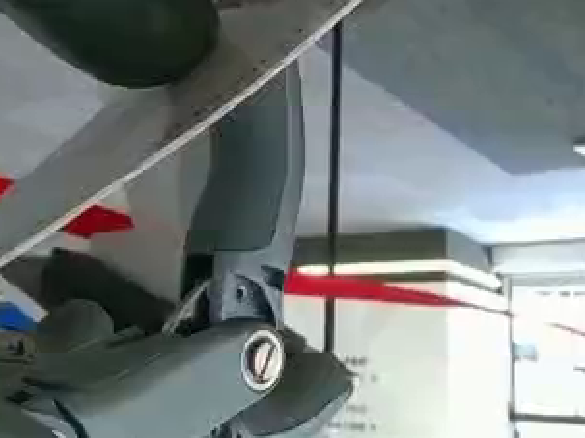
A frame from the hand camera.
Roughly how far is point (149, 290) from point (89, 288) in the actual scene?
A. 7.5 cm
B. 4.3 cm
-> A
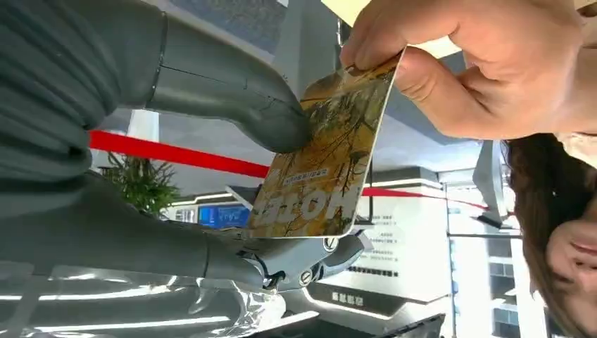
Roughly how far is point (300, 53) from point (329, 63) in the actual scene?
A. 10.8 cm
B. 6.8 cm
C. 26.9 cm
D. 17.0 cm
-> D
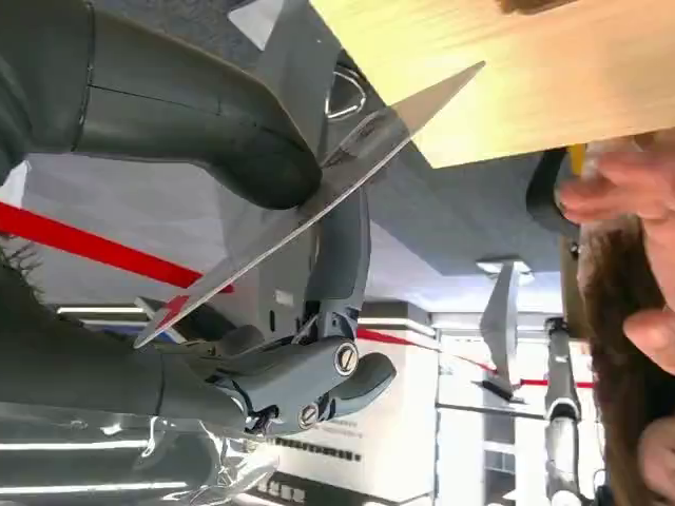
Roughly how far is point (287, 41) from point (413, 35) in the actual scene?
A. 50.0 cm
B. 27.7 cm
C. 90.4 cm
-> C
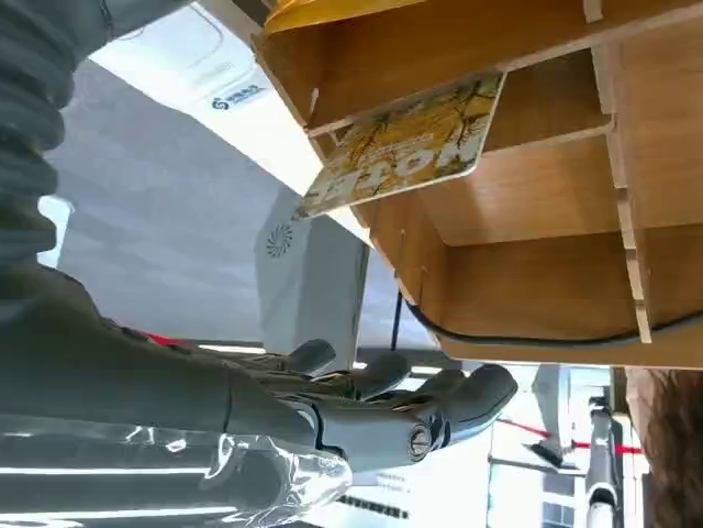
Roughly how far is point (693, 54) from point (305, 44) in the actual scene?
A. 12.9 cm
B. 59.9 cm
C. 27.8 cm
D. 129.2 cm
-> A
